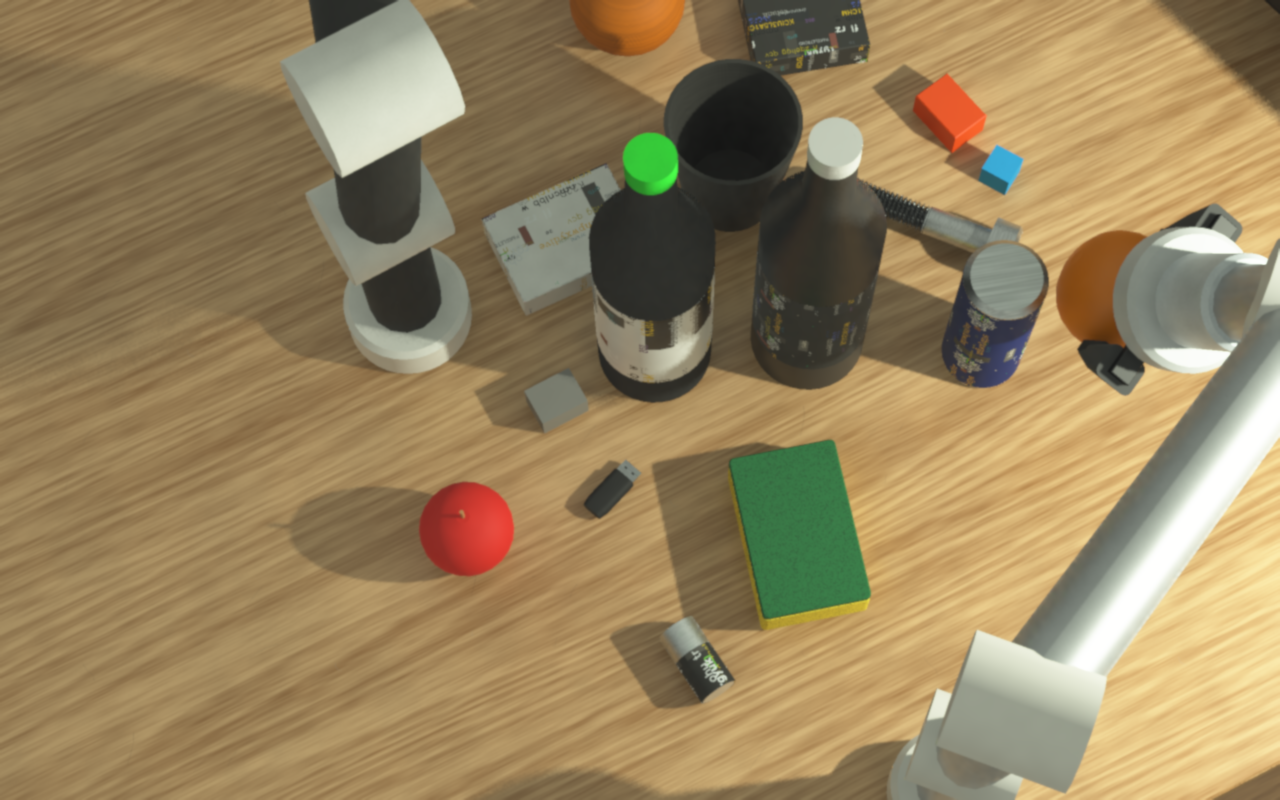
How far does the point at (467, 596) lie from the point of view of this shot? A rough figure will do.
1.5 m
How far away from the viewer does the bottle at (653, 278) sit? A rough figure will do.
1.4 m
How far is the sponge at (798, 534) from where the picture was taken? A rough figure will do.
1.5 m
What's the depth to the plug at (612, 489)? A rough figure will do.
1.5 m
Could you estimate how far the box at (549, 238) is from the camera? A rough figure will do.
1.6 m
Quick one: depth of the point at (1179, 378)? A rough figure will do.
1.6 m
